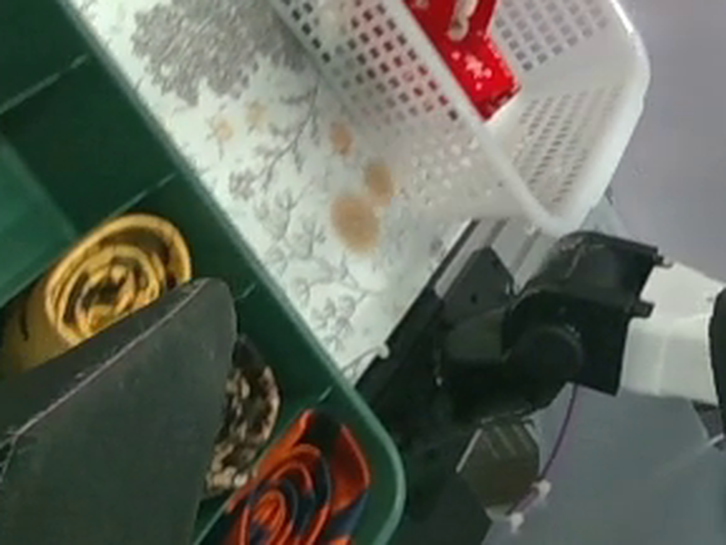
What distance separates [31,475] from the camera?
0.299ft

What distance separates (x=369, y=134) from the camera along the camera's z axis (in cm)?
64.0

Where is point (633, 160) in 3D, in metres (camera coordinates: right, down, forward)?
(0.232, -0.096, 0.824)

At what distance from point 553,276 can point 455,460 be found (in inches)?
5.51

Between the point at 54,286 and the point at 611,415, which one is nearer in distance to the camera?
the point at 54,286

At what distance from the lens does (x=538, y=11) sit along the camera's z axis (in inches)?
29.44

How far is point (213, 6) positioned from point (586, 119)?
28.3cm

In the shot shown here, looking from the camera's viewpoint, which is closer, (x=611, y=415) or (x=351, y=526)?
(x=351, y=526)

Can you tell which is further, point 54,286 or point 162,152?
point 162,152

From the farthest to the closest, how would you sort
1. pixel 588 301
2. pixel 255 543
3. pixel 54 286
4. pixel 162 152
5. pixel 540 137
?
1. pixel 540 137
2. pixel 588 301
3. pixel 255 543
4. pixel 162 152
5. pixel 54 286

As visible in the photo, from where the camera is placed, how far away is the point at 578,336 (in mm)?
532

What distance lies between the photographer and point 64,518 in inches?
3.86

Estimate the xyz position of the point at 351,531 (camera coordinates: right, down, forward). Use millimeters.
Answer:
(-4, 115, 457)

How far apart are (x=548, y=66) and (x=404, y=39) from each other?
0.258 m

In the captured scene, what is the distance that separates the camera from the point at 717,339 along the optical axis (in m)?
0.140

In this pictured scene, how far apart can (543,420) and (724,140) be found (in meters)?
0.279

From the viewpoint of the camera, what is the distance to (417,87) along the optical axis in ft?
1.853

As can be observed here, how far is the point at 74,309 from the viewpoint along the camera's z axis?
0.399m

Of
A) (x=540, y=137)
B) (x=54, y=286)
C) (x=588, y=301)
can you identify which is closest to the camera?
(x=54, y=286)

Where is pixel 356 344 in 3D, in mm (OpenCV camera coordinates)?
(-2, 41, 589)

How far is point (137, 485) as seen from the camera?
0.116 meters

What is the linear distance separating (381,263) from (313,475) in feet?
0.603

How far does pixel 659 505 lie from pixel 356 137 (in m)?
0.384
